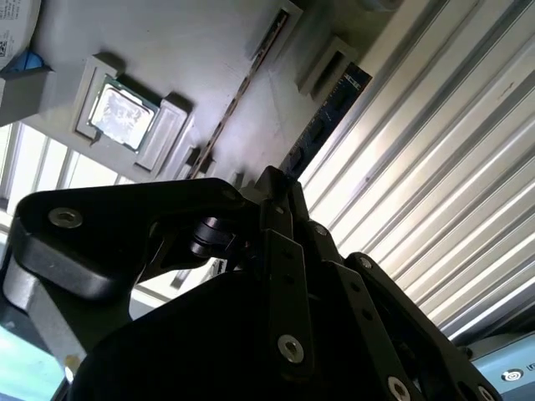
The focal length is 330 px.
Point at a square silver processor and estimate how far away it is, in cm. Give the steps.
Position in the image: (121, 117)
Edge pixels: (97, 102), (147, 131)
Size in pixels = sqrt((147 - 97)**2 + (131 - 102)**2) = 58 px
Real size ~ 3.4 cm
Distance from the camera = focal length * real size / size in pixels = 330 * 3.4 / 58 = 19.3 cm
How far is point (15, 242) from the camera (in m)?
0.068
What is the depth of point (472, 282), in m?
0.288
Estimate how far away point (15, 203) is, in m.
0.269
